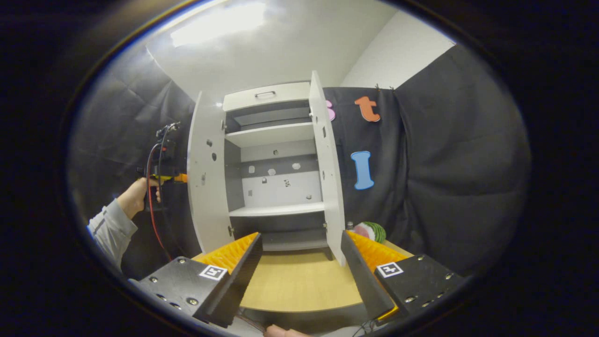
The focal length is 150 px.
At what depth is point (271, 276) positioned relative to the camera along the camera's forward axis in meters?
0.531

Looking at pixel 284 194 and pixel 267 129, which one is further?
pixel 284 194

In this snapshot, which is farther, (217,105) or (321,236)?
(321,236)

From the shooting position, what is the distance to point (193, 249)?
782 millimetres

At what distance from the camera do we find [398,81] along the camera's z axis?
37.04 inches

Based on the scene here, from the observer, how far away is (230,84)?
191.3cm

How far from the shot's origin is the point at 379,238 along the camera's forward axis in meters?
0.693

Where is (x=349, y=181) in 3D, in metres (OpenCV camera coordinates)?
(0.358, 0.077, 1.045)

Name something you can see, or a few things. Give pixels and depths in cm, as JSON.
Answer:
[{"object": "wooden floor panel", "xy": [299, 281], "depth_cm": 49.1}]

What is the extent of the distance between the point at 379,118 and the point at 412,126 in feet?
0.960

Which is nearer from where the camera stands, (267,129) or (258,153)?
(267,129)

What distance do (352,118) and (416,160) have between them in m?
0.637

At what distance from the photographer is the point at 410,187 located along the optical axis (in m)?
0.958

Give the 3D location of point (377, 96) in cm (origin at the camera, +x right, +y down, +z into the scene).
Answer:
(69.0, -76.2, 105.0)

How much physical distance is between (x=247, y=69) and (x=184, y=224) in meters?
2.392

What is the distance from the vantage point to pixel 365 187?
3.384 feet

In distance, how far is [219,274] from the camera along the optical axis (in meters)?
0.060

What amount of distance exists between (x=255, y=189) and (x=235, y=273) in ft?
3.078
